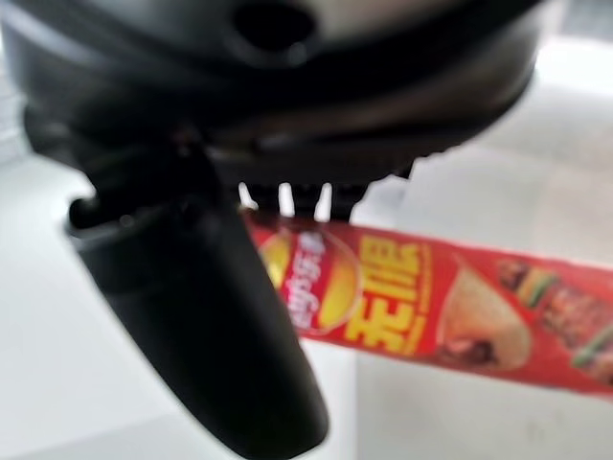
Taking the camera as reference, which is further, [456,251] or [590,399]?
[590,399]

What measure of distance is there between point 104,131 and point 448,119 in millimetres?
68

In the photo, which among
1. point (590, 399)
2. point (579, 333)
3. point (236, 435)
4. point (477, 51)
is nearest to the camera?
point (477, 51)

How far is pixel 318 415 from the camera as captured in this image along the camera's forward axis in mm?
78

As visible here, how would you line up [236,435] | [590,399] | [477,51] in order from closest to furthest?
[477,51], [236,435], [590,399]

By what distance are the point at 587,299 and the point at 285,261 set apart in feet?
0.368

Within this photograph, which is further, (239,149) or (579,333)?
(579,333)

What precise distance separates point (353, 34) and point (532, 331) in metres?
0.117

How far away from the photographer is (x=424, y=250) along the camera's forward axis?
4.48 inches

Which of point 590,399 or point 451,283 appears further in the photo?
point 590,399

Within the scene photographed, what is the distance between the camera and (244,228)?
62mm

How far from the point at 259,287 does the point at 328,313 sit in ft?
0.191

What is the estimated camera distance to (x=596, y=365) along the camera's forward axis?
10.4cm

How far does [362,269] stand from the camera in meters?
0.113

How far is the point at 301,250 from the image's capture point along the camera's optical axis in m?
0.119

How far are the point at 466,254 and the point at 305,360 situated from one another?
0.255 feet

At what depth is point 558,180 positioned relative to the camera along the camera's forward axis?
287 millimetres

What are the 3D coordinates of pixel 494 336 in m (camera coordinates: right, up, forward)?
(0.070, -0.036, 0.108)

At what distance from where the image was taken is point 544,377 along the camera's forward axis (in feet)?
0.357

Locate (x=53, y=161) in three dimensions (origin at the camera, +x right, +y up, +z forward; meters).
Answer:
(-0.054, 0.017, 0.061)

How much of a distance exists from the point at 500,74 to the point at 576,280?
0.312ft

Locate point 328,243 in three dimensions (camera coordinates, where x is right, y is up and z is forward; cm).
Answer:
(0.9, -0.2, 11.8)

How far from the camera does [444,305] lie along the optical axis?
0.110 m
